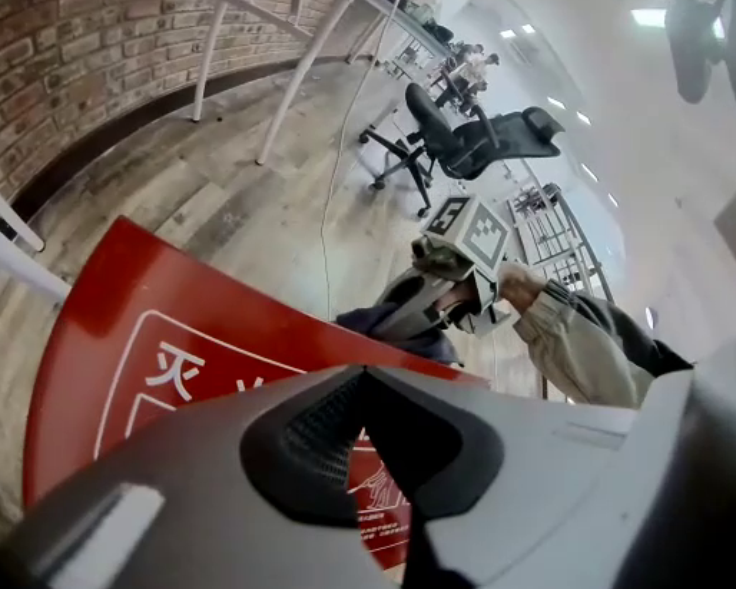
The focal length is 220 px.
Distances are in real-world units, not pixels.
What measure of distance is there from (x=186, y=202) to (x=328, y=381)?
75.7 centimetres

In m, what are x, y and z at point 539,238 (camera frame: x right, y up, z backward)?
(3.116, 0.913, -3.273)

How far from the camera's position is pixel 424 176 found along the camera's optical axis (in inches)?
50.75

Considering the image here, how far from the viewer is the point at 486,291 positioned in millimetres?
211

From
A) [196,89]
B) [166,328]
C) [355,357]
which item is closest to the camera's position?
[166,328]

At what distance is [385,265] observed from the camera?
0.997 metres

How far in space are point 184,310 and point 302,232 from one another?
738 mm

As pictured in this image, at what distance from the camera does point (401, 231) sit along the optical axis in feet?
3.791

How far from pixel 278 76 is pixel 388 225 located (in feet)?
4.013

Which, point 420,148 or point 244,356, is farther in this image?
point 420,148

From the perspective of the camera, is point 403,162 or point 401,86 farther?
point 401,86

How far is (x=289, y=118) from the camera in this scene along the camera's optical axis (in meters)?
0.864

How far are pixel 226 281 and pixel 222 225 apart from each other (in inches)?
25.62

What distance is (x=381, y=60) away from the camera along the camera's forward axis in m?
2.084

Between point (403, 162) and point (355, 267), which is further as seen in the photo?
point (403, 162)

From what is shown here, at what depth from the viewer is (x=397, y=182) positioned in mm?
1290

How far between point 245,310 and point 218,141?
3.076ft

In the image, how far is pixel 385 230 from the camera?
42.28 inches

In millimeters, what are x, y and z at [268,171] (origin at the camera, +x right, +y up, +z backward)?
(-399, 485, -726)

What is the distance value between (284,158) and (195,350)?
978 millimetres

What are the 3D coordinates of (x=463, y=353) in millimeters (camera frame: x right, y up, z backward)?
(557, -354, -1225)

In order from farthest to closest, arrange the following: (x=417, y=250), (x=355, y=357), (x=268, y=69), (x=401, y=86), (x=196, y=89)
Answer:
(x=401, y=86), (x=268, y=69), (x=196, y=89), (x=417, y=250), (x=355, y=357)

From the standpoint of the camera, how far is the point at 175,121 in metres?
0.493
